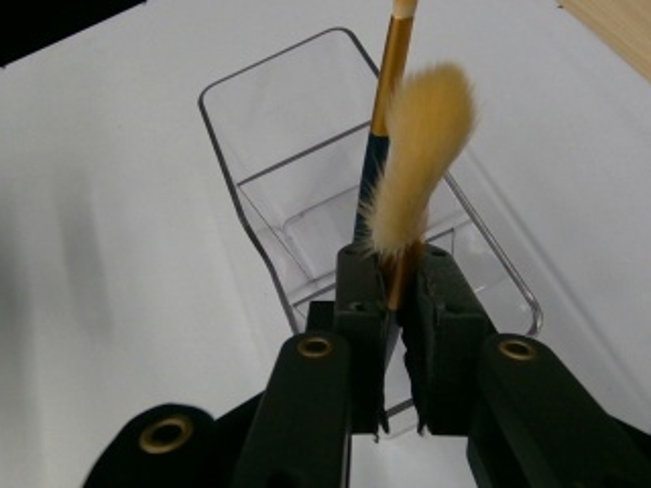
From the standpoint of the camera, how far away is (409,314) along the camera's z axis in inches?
3.61

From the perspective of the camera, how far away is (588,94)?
9.78 inches

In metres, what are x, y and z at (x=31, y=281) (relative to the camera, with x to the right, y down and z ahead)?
(-0.179, 0.023, 0.276)

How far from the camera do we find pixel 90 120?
324 mm

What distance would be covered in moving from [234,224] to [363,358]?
0.20 meters

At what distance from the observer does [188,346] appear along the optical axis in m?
0.23

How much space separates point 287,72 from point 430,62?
152 millimetres

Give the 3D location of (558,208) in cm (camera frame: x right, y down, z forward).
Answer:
(12.1, -1.8, 22.2)

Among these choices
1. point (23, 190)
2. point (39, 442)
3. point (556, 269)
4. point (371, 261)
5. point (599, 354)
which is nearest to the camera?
point (371, 261)

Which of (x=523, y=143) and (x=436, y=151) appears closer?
(x=436, y=151)

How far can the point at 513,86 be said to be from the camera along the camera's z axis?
26.1 cm

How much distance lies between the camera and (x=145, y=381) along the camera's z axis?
232 millimetres

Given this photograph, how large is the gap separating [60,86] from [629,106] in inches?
15.39

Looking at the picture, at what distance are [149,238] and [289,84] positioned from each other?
148mm

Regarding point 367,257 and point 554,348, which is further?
point 554,348

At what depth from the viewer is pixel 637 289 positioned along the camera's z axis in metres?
0.20

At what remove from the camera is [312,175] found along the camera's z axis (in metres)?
0.16

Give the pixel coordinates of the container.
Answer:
(251, 192)
